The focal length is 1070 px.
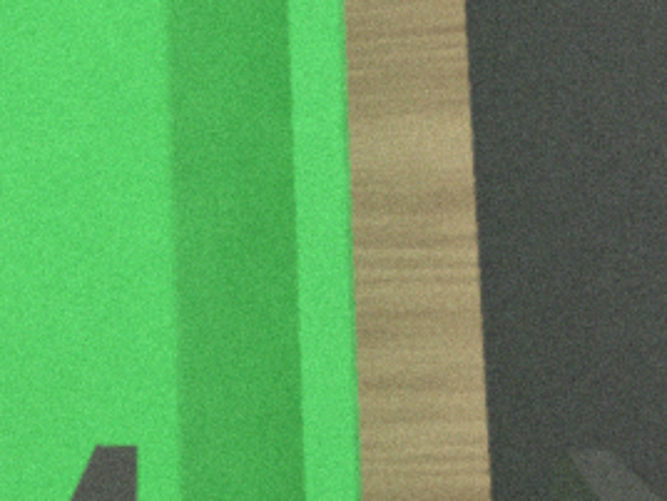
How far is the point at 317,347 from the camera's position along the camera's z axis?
12.9 cm

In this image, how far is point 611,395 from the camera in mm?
163

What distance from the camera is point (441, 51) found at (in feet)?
0.537

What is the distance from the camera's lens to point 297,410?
0.161 meters

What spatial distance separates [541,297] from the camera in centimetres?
16.4

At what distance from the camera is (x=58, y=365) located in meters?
0.162

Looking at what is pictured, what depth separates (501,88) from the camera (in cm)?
16.4

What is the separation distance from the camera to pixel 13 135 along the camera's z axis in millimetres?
163
